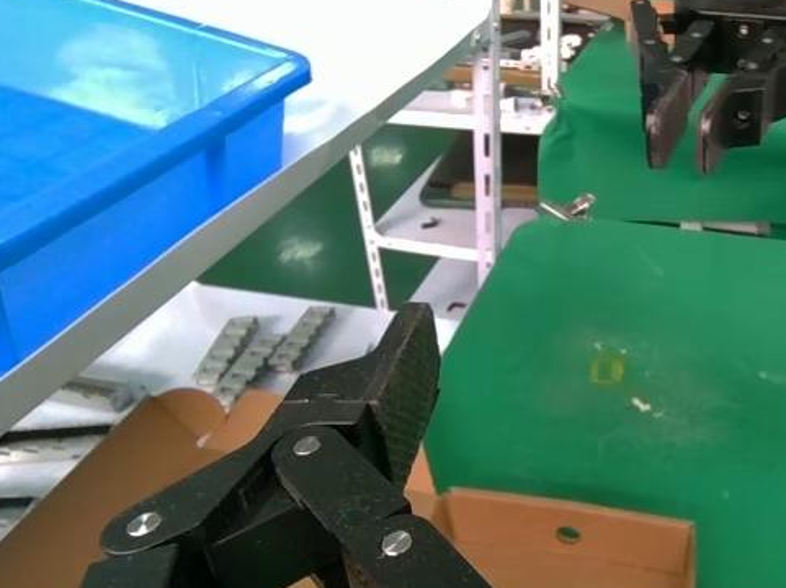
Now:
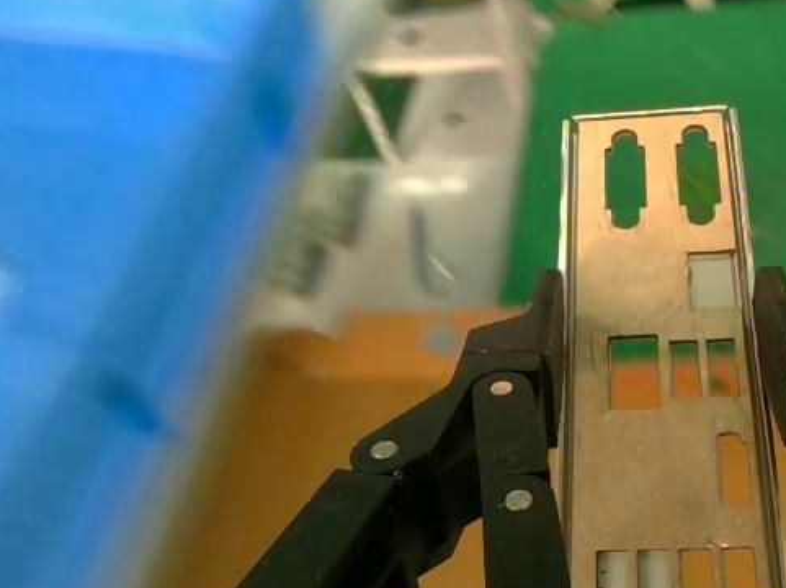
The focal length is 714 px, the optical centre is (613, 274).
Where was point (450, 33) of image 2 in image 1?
[462, 224]
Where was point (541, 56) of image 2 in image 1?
[509, 240]
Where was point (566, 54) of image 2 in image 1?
[531, 242]
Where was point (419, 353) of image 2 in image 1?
hidden
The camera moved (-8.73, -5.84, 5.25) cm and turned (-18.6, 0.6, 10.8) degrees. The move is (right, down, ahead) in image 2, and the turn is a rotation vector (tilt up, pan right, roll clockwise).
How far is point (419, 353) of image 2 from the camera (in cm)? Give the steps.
Match in image 1: hidden, so can't triangulate
Depth ≈ 46.4 cm
